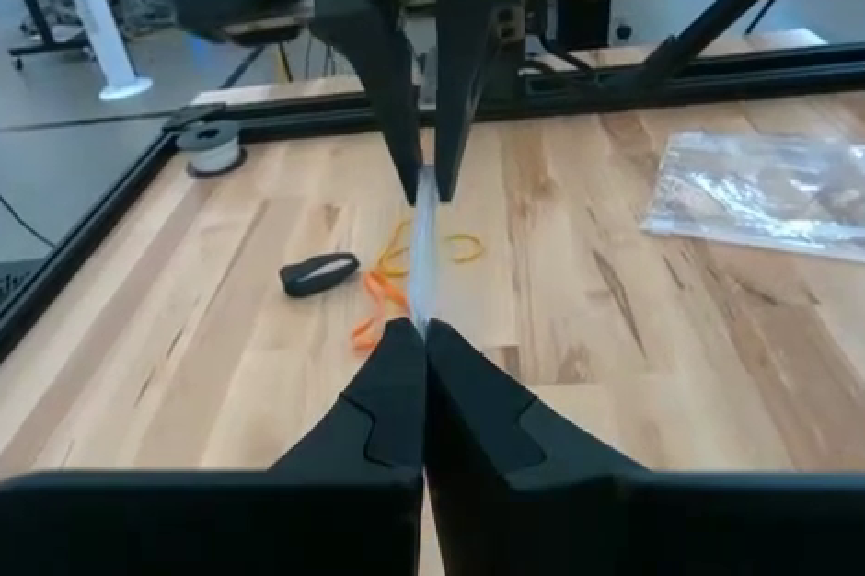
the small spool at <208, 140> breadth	2.1 in.
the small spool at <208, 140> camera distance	24.6 in.
